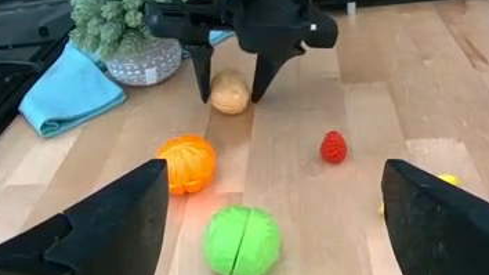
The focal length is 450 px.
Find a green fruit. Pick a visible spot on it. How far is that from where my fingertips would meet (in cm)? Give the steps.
Where the fingertips would meet: at (279, 180), depth: about 11.0 cm
Green fruit: at (243, 238), depth: about 28.5 cm
Ahead = object depth - fingertip depth = 28.5 - 11.0 = 17.5 cm
Right of the fingertips: about -0.6 cm
Down from the fingertips: about 6.7 cm
Total distance = sqrt(ahead^2 + right^2 + down^2) = sqrt(17.5^2 + (-0.6)^2 + 6.7^2) = 18.7 cm
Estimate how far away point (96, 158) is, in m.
0.440
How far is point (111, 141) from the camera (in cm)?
45.8
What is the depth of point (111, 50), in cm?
48.0
